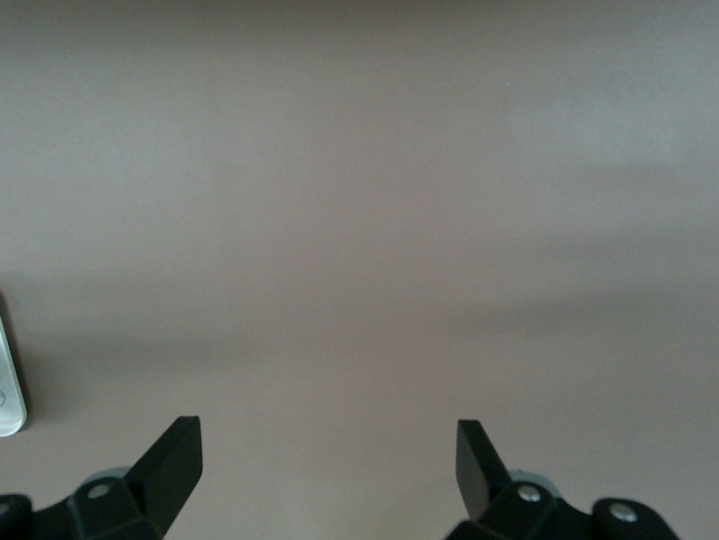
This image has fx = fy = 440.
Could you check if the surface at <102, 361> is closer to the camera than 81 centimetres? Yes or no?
Yes
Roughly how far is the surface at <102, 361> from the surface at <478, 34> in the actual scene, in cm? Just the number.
61.7
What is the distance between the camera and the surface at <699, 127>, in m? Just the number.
0.497
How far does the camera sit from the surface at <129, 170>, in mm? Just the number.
521
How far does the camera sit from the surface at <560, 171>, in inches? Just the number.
20.1
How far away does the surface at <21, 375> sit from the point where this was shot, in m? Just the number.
0.579
